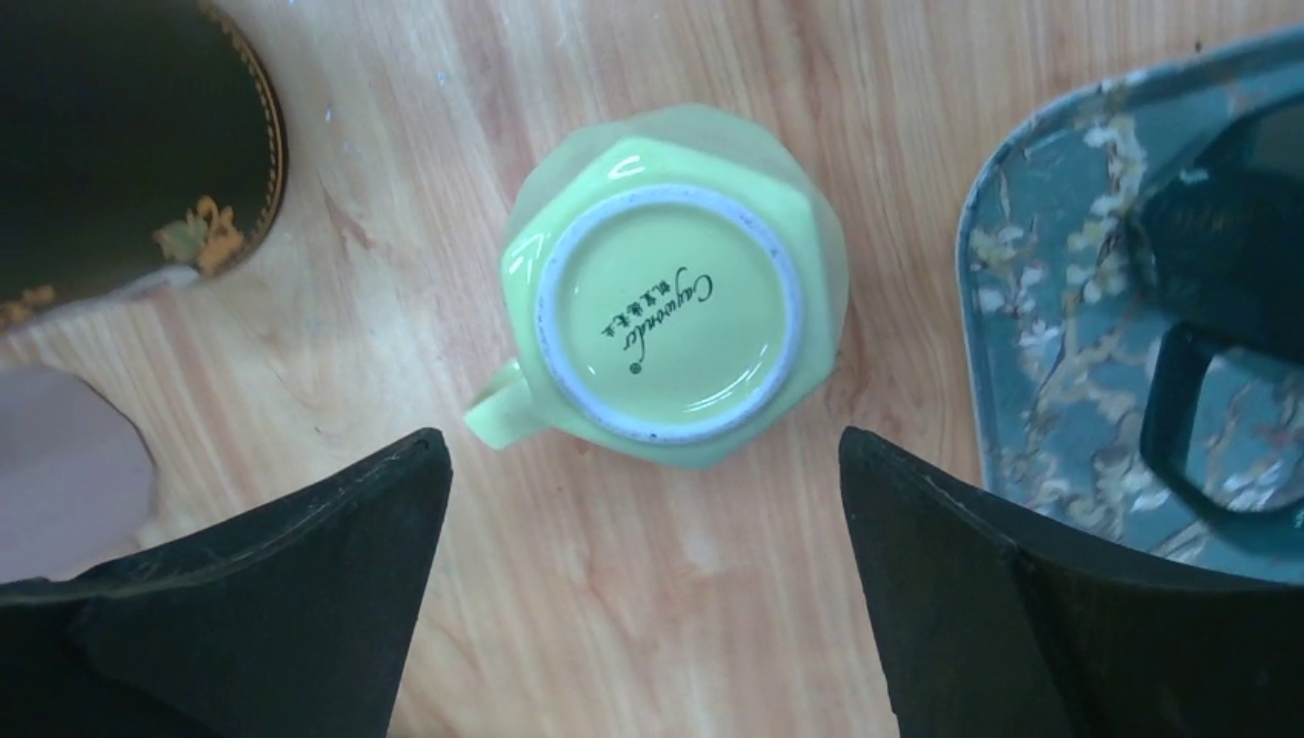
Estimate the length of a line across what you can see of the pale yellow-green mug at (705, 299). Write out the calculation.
Physical size ~ 6.2 cm
Edge pixels: (504, 255), (840, 330)
Apparent size = sqrt((840 - 504)**2 + (330 - 255)**2) = 344 px
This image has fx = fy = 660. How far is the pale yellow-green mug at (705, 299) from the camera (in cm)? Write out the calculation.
Depth = focal length * physical size / apparent size = 660 * 6.2 / 344 = 11.9 cm
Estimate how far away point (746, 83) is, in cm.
20.6
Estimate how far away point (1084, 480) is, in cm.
23.6
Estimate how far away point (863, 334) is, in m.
0.229
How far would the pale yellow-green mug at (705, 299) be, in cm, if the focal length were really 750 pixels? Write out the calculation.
Depth = focal length * physical size / apparent size = 750 * 6.2 / 344 = 13.5 cm
